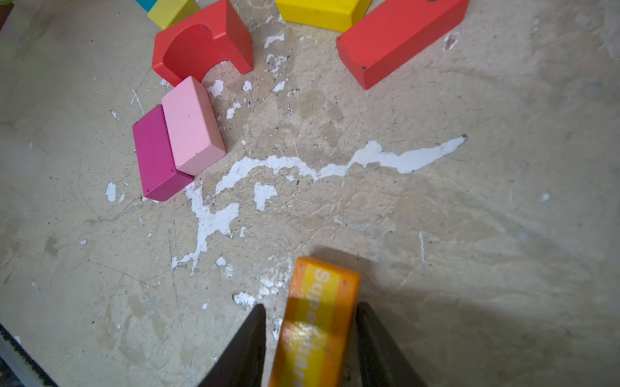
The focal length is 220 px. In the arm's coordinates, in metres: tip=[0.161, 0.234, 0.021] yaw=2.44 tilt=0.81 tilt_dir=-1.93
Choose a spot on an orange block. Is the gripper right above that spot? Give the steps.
Orange block: pixel (325, 285)
Where the gripper would land: (307, 317)
Error right in the picture ≈ 0.011 m
Error up in the picture ≈ 0.013 m
Picture right, in the arm's axes = (cos(yaw), sin(yaw)) = (cos(2.44), sin(2.44)) = (-0.764, 0.645)
Picture up, in the arm's axes = (-sin(yaw), cos(yaw)) = (-0.645, -0.764)
Move = error right * picture right + error up * picture up = 0.011 * (-0.764, 0.645) + 0.013 * (-0.645, -0.764) = (-0.017, -0.003) m
New position = tip + move = (0.161, 0.234) + (-0.017, -0.003) = (0.144, 0.231) m
Length of the move = sqrt((-0.017)^2 + (-0.003)^2) = 0.017 m
Lined up (within 0.02 m)? 0.017 < 0.02, so yes
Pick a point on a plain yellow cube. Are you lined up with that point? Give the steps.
Plain yellow cube: pixel (169, 15)
Where the gripper would land: (307, 317)
Error right in the picture ≈ -0.094 m
Error up in the picture ≈ 0.178 m
Picture right, in the arm's axes = (cos(yaw), sin(yaw)) = (cos(2.44), sin(2.44)) = (-0.764, 0.645)
Picture up, in the arm's axes = (-sin(yaw), cos(yaw)) = (-0.645, -0.764)
Move = error right * picture right + error up * picture up = -0.094 * (-0.764, 0.645) + 0.178 * (-0.645, -0.764) = (-0.043, -0.197) m
New position = tip + move = (0.161, 0.234) + (-0.043, -0.197) = (0.118, 0.037) m
Length of the move = sqrt((-0.043)^2 + (-0.197)^2) = 0.202 m
Lined up (within 0.02 m)? 0.202 >= 0.02, so no
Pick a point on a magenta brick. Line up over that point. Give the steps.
Magenta brick: pixel (164, 180)
Where the gripper would land: (307, 317)
Error right in the picture ≈ -0.096 m
Error up in the picture ≈ 0.068 m
Picture right, in the arm's axes = (cos(yaw), sin(yaw)) = (cos(2.44), sin(2.44)) = (-0.764, 0.645)
Picture up, in the arm's axes = (-sin(yaw), cos(yaw)) = (-0.645, -0.764)
Move = error right * picture right + error up * picture up = -0.096 * (-0.764, 0.645) + 0.068 * (-0.645, -0.764) = (0.029, -0.114) m
New position = tip + move = (0.161, 0.234) + (0.029, -0.114) = (0.190, 0.120) m
Length of the move = sqrt(0.029^2 + (-0.114)^2) = 0.118 m
Already lined up (within 0.02 m)? 0.118 >= 0.02, so no
